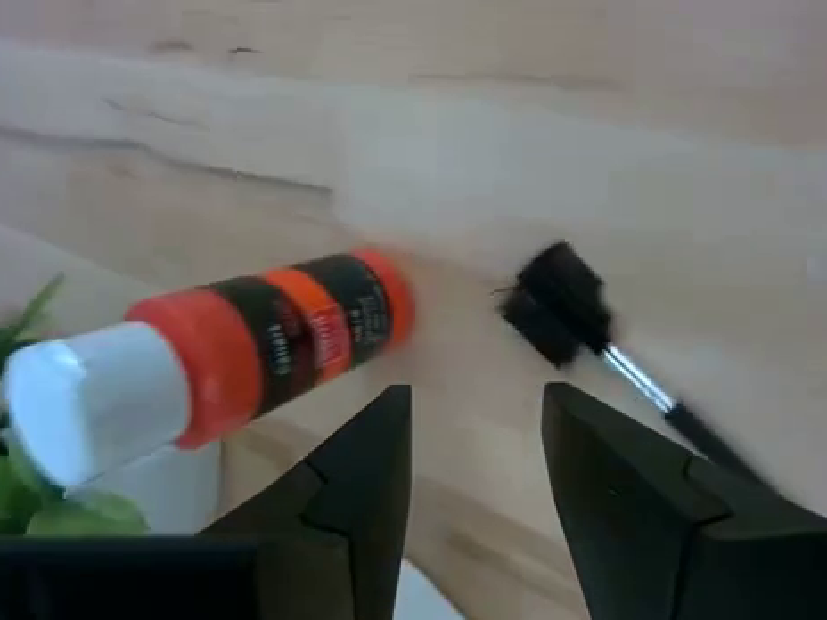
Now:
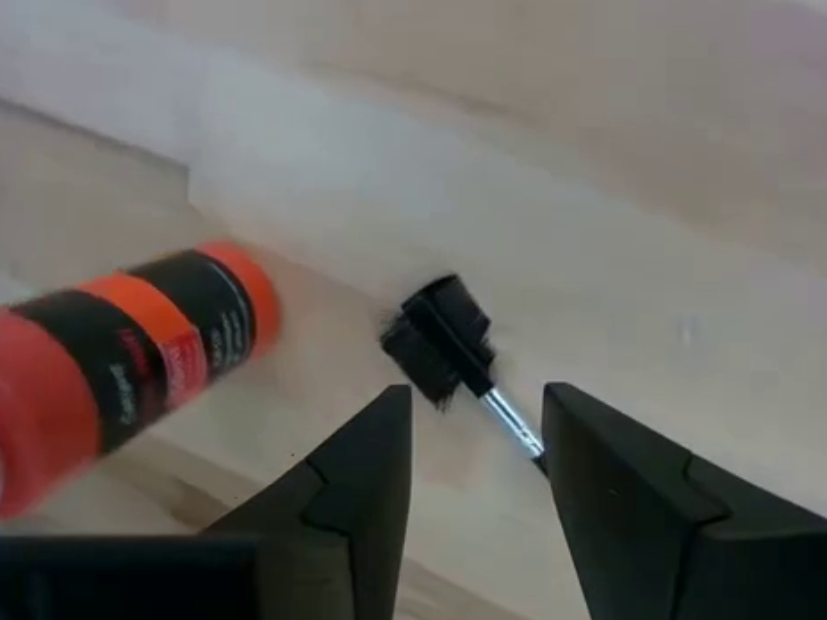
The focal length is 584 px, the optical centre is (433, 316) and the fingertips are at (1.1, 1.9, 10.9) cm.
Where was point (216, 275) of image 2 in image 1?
[358, 269]
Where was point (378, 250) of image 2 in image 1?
[493, 231]
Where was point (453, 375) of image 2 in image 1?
[572, 336]
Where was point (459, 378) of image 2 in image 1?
[578, 339]
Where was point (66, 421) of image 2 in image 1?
[238, 366]
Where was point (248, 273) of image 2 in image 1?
[384, 268]
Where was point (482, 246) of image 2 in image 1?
[586, 211]
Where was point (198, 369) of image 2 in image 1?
[342, 339]
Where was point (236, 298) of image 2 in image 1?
[373, 286]
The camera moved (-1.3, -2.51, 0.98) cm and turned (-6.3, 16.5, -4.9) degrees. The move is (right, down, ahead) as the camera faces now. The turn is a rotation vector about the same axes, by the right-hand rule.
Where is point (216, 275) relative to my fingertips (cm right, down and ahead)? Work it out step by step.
Match in image 1: (358, 269)
Lens distortion: small
With the camera's turn undone = (358, 269) rotated by (6.3, -16.5, 4.9) degrees = (180, 182)
Shift in y = 182 - 275 = -93 px
Pixels from centre = 182 - 316 = -134 px
Depth = (focal length * move down - pixels from centre * move ahead) / shift = (584 * (-2.51) - (-134) * 0.98) / (-93) = (-1465.84 - (-131.32)) / (-93) = -1334.52 / (-93) = 14.3 cm
Right of the camera = (x - centre x) * depth / focal length = (216 - 433) * 14.3 / 584 = -5.3 cm
Down from the camera = (y - centre y) * depth / focal length = (275 - 316) * 14.3 / 584 = -1.0 cm
From the fingertips = (right, down, depth) - fingertips = (-5.3, -1.0, 14.3) - (1.1, 1.9, 10.9) = (-6.4, -2.9, 3.4) cm
Between the fingers? no
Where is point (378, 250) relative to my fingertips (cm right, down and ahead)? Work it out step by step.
Match in image 1: (493, 231)
Lens distortion: small
With the camera's turn undone = (493, 231) rotated by (6.3, -16.5, 4.9) degrees = (333, 161)
Shift in y = 161 - 250 = -89 px
Pixels from centre = 161 - 316 = -155 px
Depth = (focal length * move down - pixels from centre * move ahead) / shift = (584 * (-2.51) - (-155) * 0.98) / (-89) = (-1465.84 - (-151.9)) / (-89) = -1313.94 / (-89) = 14.8 cm
Right of the camera = (x - centre x) * depth / focal length = (378 - 433) * 14.8 / 584 = -1.4 cm
Down from the camera = (y - centre y) * depth / focal length = (250 - 316) * 14.8 / 584 = -1.7 cm
From the fingertips = (right, down, depth) - fingertips = (-1.4, -1.7, 14.8) - (1.1, 1.9, 10.9) = (-2.5, -3.6, 3.9) cm
Between the fingers? no
